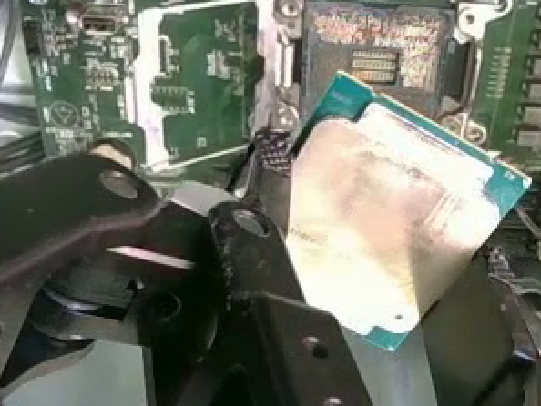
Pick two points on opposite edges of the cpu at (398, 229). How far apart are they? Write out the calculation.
Actual size ≈ 4.1 cm
Endpoints: (291, 167), (463, 266)
Size in the image = √((463 - 291)² + (266 - 167)²) = 198 px
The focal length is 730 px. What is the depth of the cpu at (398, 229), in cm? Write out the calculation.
Distance = focal length · actual size / size in the image = 730 · 4.1 / 198 = 15.1 cm
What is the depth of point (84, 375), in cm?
26.9
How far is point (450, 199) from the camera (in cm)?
14.2
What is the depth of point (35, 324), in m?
0.10
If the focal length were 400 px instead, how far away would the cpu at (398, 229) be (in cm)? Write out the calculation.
Distance = focal length · actual size / size in the image = 400 · 4.1 / 198 = 8.3 cm
